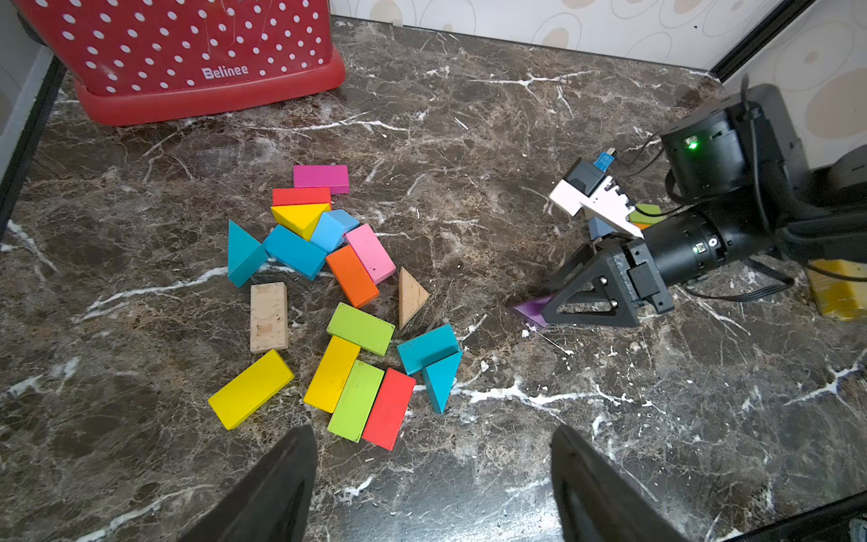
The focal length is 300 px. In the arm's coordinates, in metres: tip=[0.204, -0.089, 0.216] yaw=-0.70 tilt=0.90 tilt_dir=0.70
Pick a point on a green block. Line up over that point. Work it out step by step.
Green block: at (356, 399)
Where the gripper would land: (385, 423)
Offset right in the image ≈ -0.026 m
Offset up in the image ≈ 0.019 m
Image right, in the arm's axes = (cos(yaw), sin(yaw)) = (cos(-0.70), sin(-0.70)) = (0.765, -0.644)
Image up, in the arm's axes = (-sin(yaw), cos(yaw)) = (0.644, 0.765)
Move = offset right × image right + offset up × image up = -0.026 × (0.765, -0.644) + 0.019 × (0.644, 0.765) = (-0.008, 0.031) m
Goal = tip + move = (0.204, -0.089) + (-0.008, 0.031) = (0.196, -0.058) m
Distance to move = √((-0.008)² + 0.031²) = 0.032 m
Lined up before the move (within 0.02 m)? 0.032 ≥ 0.02, so no
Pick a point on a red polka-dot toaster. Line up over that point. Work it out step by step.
Red polka-dot toaster: at (160, 59)
Where the gripper would land: (385, 423)
Offset right in the image ≈ -0.238 m
Offset up in the image ≈ 0.304 m
Image right, in the arm's axes = (cos(yaw), sin(yaw)) = (cos(-0.70), sin(-0.70)) = (0.765, -0.644)
Image up, in the arm's axes = (-sin(yaw), cos(yaw)) = (0.644, 0.765)
Move = offset right × image right + offset up × image up = -0.238 × (0.765, -0.644) + 0.304 × (0.644, 0.765) = (0.014, 0.386) m
Goal = tip + move = (0.204, -0.089) + (0.014, 0.386) = (0.218, 0.297) m
Distance to move = √(0.014² + 0.386²) = 0.386 m
Lined up before the move (within 0.02 m)? 0.386 ≥ 0.02, so no
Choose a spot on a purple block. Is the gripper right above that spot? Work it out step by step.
Purple block: at (308, 175)
Where the gripper would land: (385, 423)
Offset right in the image ≈ -0.100 m
Offset up in the image ≈ 0.241 m
Image right, in the arm's axes = (cos(yaw), sin(yaw)) = (cos(-0.70), sin(-0.70)) = (0.765, -0.644)
Image up, in the arm's axes = (-sin(yaw), cos(yaw)) = (0.644, 0.765)
Move = offset right × image right + offset up × image up = -0.100 × (0.765, -0.644) + 0.241 × (0.644, 0.765) = (0.079, 0.249) m
Goal = tip + move = (0.204, -0.089) + (0.079, 0.249) = (0.283, 0.160) m
Distance to move = √(0.079² + 0.249²) = 0.261 m
Lined up (within 0.02 m)? 0.261 ≥ 0.02, so no
